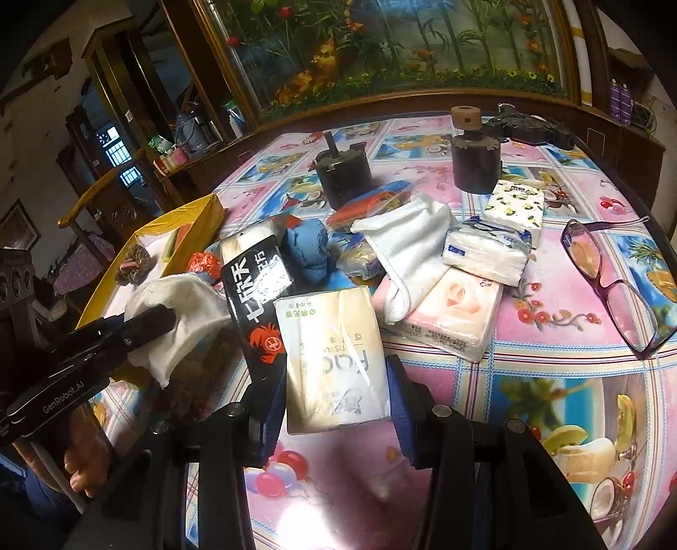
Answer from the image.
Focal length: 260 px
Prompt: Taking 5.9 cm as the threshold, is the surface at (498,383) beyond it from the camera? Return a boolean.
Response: true

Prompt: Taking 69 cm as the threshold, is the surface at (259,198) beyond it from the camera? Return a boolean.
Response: false

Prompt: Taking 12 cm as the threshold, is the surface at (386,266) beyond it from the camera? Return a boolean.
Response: true

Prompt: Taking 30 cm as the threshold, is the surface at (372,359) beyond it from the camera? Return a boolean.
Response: false

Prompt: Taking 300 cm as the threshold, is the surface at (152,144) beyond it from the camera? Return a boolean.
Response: false

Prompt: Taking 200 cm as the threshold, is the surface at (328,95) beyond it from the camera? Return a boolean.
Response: false

